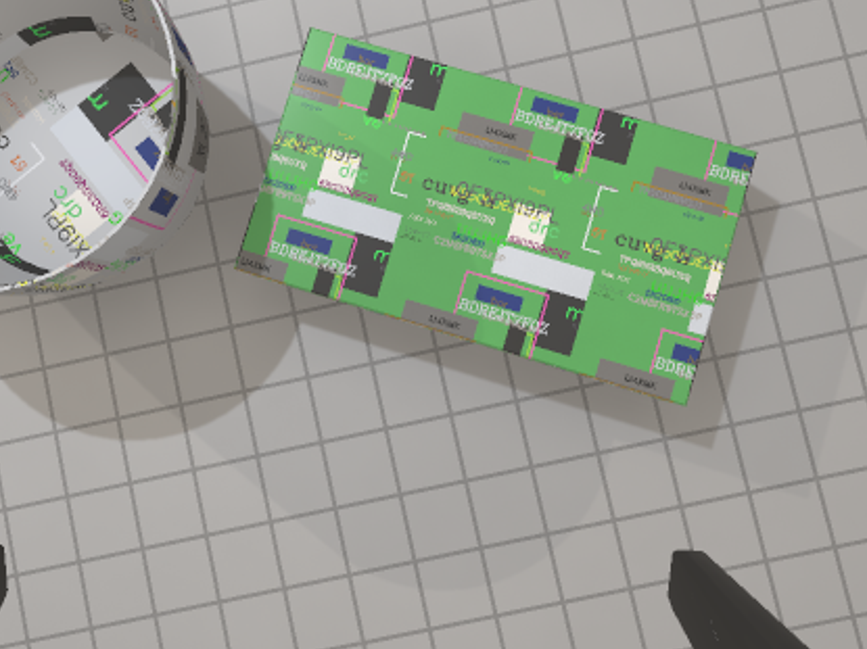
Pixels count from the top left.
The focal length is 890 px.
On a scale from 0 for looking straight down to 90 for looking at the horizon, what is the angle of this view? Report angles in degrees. 2
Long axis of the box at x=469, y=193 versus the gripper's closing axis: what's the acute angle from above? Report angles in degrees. 16
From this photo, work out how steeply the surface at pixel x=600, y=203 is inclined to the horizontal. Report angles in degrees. 0
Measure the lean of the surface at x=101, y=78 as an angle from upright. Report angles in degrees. 90
